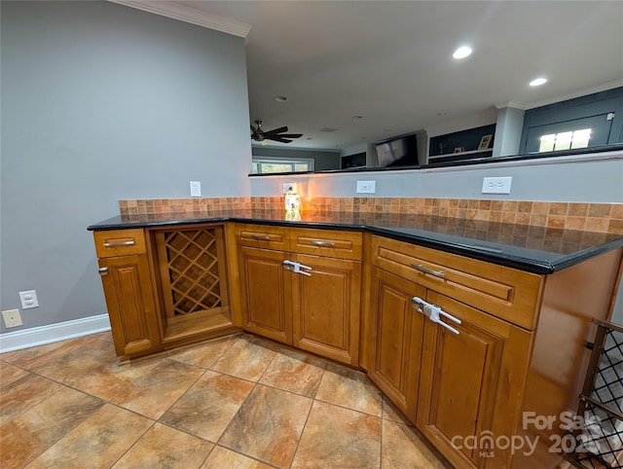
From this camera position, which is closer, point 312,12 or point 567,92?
point 312,12

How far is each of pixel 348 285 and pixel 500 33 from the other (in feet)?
8.81

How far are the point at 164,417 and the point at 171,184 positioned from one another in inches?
59.5

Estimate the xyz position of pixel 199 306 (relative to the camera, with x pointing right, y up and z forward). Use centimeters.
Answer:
(-87, -56, 190)

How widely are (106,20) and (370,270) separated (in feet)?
7.58

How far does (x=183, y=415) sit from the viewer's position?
1153 millimetres

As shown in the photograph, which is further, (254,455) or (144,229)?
(144,229)

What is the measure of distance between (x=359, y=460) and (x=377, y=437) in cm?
13

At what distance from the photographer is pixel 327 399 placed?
1.24 metres

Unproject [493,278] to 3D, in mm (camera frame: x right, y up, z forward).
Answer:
(512, -125, 688)

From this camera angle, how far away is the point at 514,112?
4230 millimetres

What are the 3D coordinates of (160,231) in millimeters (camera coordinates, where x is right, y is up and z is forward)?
(-997, 22, 1607)

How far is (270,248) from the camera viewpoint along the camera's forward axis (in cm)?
146

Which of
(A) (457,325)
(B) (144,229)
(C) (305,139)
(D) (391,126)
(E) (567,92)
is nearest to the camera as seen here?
(A) (457,325)

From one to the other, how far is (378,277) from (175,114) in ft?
6.17

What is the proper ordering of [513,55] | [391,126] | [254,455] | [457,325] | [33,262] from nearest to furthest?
[457,325], [254,455], [33,262], [513,55], [391,126]

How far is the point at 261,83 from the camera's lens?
9.81 ft

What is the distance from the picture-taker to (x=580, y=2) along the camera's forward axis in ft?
5.98

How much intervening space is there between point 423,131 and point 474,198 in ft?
17.8

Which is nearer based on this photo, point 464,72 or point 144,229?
point 144,229

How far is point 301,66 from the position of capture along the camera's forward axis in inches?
102

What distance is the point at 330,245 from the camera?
1272 millimetres

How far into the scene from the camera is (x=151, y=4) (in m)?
1.64
